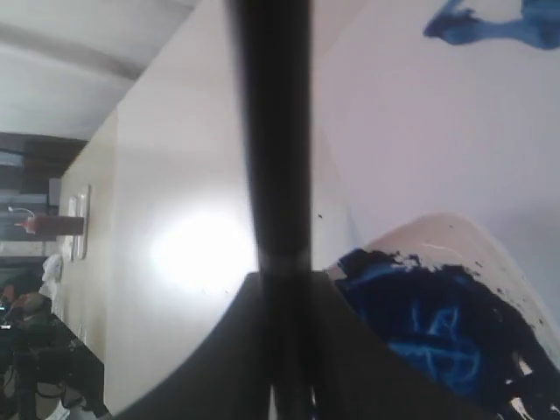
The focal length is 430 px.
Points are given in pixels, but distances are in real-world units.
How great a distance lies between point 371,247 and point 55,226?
1.42 meters

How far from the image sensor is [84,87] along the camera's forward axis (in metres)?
1.33

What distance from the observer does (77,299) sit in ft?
4.96

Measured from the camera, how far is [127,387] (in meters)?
0.86

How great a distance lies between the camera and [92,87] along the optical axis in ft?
4.33

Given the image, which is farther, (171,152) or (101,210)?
(101,210)

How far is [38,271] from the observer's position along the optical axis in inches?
87.77

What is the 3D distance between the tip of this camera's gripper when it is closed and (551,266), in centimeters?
15.7

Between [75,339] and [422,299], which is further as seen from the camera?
[75,339]

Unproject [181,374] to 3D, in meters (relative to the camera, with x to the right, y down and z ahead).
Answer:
(-0.017, 0.031, 0.074)

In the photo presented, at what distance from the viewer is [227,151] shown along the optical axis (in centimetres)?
53.2

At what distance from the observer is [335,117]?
35.9 centimetres

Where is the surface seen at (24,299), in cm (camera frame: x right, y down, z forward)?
(-122.7, 52.1, 209.5)

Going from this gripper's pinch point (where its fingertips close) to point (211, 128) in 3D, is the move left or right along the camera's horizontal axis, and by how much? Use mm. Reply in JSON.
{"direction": "left", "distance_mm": 93}

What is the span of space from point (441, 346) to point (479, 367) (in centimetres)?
2.5

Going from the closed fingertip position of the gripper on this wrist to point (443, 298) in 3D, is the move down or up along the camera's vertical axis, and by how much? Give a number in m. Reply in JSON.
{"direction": "down", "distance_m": 0.028}

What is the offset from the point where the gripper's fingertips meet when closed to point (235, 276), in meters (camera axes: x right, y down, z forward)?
(-0.051, 0.064, 0.370)

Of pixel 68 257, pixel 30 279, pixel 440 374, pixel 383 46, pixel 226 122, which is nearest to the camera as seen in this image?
pixel 440 374

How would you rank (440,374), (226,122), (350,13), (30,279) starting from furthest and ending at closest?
(30,279) > (226,122) > (350,13) > (440,374)

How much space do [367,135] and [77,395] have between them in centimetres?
144.1

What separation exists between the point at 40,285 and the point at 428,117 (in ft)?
7.87

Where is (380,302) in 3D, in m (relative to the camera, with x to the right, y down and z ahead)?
(0.068, 0.074, 0.290)

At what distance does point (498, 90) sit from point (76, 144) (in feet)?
7.14

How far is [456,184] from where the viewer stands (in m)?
0.26

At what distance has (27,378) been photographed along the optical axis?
4.295 feet

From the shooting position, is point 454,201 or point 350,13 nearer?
point 454,201

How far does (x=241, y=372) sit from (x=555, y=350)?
0.18m
